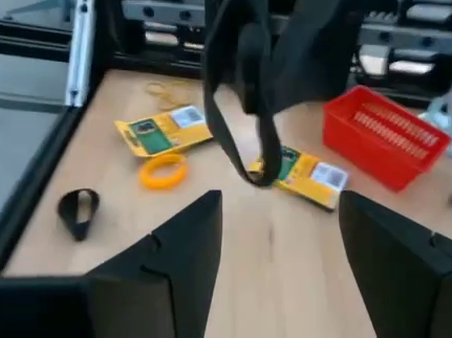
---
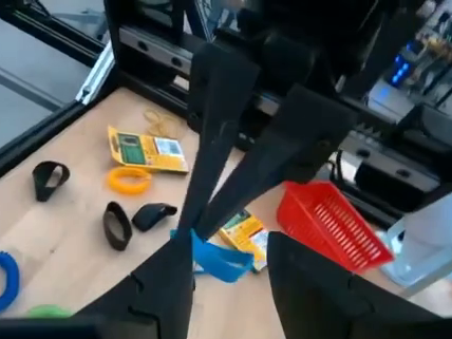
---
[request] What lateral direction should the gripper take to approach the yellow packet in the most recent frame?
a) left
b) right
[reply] a
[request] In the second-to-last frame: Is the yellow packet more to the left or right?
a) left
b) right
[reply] b
